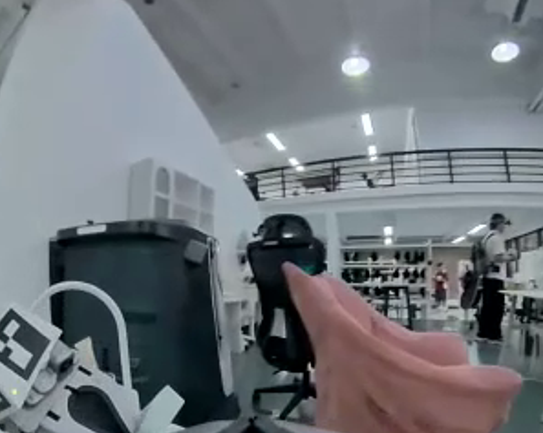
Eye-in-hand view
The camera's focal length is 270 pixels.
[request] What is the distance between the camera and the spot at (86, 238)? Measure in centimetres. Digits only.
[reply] 83.6
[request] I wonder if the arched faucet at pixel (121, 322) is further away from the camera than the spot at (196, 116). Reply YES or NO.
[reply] NO
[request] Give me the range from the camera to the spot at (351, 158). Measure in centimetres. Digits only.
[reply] 643.6
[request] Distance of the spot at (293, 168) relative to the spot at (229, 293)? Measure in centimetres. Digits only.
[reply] 431.9
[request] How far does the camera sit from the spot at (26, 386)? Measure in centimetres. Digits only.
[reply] 15.2
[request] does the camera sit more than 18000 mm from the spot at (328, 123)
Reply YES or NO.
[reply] NO
